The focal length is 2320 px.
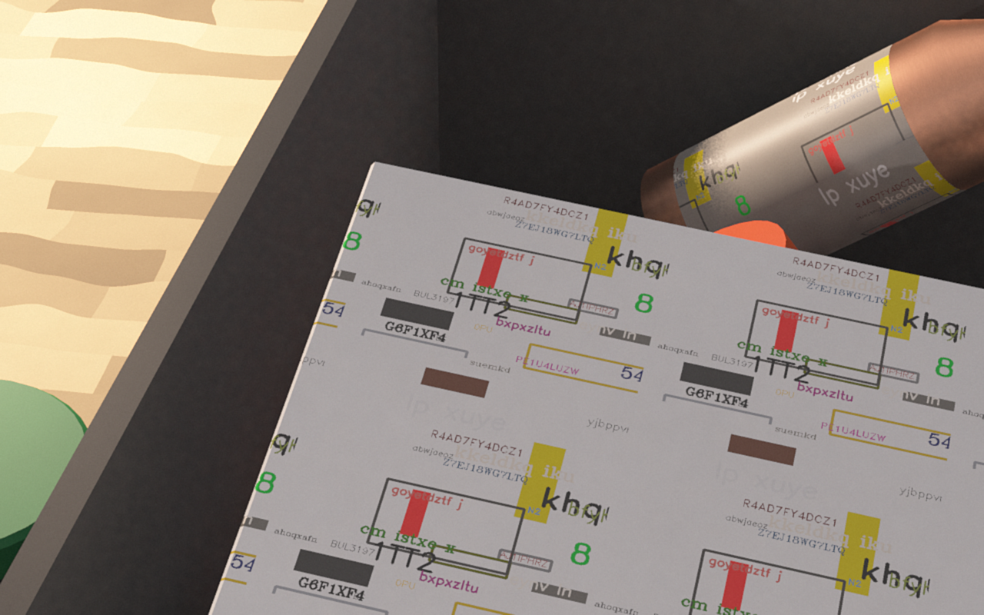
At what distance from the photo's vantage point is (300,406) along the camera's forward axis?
0.52 metres

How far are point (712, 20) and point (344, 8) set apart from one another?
174 millimetres

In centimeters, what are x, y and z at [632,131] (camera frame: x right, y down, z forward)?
(5.6, -7.1, 92.8)

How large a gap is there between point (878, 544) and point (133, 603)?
221 mm

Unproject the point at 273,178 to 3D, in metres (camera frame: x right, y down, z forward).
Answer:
(-0.067, -0.039, 0.711)

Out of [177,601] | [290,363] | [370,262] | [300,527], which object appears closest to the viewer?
[300,527]

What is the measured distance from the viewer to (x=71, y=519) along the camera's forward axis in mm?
574

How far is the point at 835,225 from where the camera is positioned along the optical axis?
0.84 m

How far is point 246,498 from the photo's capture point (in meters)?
0.73

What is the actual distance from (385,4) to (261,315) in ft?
0.52

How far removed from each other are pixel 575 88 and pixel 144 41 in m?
0.27

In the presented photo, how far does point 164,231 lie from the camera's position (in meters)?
0.97

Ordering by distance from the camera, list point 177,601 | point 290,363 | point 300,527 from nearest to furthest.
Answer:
point 300,527
point 177,601
point 290,363

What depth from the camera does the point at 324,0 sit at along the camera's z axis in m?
1.13

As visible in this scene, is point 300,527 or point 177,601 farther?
point 177,601

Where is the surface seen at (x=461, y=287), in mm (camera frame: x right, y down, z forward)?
(-7, -5, 542)

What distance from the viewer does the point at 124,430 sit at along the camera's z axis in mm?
601

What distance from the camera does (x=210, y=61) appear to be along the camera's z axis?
1.08 meters

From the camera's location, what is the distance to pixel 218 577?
0.71 meters

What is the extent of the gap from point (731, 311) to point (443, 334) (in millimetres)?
68

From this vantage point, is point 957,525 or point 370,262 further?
point 370,262

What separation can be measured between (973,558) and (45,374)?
0.48 m

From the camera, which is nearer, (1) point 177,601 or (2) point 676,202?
(1) point 177,601
